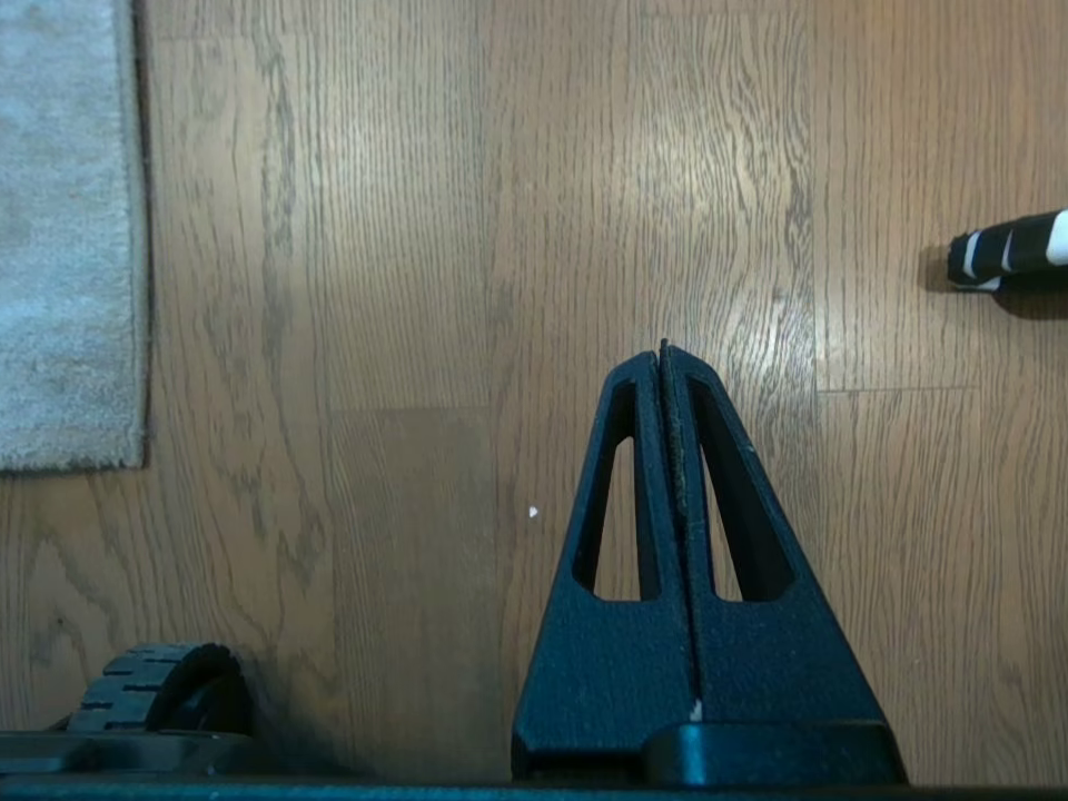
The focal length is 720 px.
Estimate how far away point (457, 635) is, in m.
0.560
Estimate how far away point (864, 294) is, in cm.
55.5
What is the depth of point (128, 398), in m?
0.557
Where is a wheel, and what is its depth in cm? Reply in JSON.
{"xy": [167, 685], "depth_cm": 46.9}
